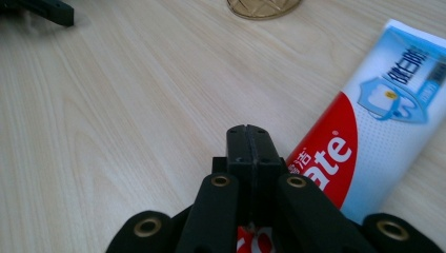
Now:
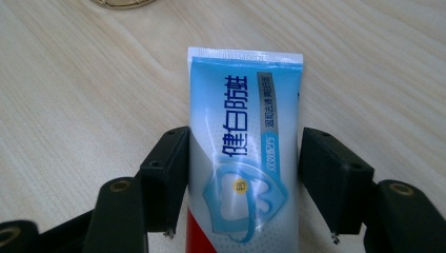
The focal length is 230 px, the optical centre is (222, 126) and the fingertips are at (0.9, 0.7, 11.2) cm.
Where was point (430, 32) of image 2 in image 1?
out of view
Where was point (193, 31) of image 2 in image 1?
[318, 30]
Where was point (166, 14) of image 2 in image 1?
[296, 21]
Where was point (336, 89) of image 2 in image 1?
out of view
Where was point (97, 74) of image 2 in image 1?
[246, 57]
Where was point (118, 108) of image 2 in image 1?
[265, 78]
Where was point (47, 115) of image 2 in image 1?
[210, 82]
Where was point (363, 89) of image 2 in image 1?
out of view
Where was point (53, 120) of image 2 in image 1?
[214, 86]
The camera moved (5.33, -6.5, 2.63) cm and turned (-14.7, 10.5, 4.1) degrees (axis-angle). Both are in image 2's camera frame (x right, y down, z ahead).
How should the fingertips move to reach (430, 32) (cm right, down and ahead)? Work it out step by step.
Match in image 1: out of view, so can't triangulate
Depth by eye ~ 12.6 cm
Right of the camera = (x - centre x) * depth / focal length = (430 - 222) * 12.6 / 230 = 11.4 cm
Down from the camera = (y - centre y) * depth / focal length = (32 - 126) * 12.6 / 230 = -5.1 cm
Offset = (right, down, depth) - fingertips = (11.4, -5.1, 12.6) - (0.9, 0.7, 11.2) = (10.5, -5.8, 1.4) cm
Between the fingers? no
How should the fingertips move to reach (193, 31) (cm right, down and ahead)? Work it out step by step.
Match in image 1: (318, 30)
Lens distortion: small
Without the rotation = (318, 30) rotated by (14.7, -10.5, -4.1) degrees = (272, -47)
Shift in x = 272 - 193 = 79 px
Pixels from centre = 272 - 222 = 50 px
Depth = (focal length * move right - pixels from centre * move ahead) / shift = (230 * 5.33 - 50 * 2.63) / 79 = (1225.9 - 131.5) / 79 = 1094.4 / 79 = 13.9 cm
Right of the camera = (x - centre x) * depth / focal length = (193 - 222) * 13.9 / 230 = -1.8 cm
Down from the camera = (y - centre y) * depth / focal length = (31 - 126) * 13.9 / 230 = -5.7 cm
Offset = (right, down, depth) - fingertips = (-1.8, -5.7, 13.9) - (0.9, 0.7, 11.2) = (-2.7, -6.4, 2.7) cm
Between the fingers? no
